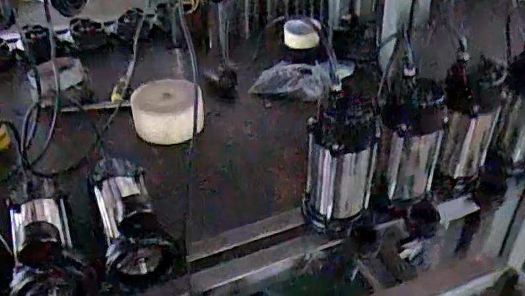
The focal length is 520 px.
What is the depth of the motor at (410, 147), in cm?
88.0
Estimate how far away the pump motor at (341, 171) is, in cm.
88.2
